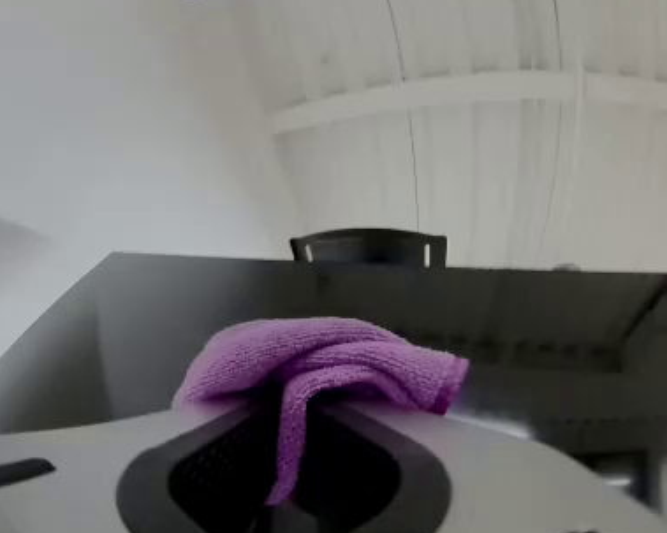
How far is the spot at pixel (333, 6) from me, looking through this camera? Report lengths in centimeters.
Roughly 91.9 centimeters.
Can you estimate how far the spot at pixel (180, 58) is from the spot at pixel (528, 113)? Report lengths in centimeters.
Approximately 149.2 centimeters.
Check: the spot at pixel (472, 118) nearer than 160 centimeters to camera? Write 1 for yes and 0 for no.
1
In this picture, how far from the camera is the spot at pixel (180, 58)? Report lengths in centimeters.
The depth is 70.5 centimeters.
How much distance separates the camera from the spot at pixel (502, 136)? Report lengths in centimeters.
It's 110.3 centimeters away.
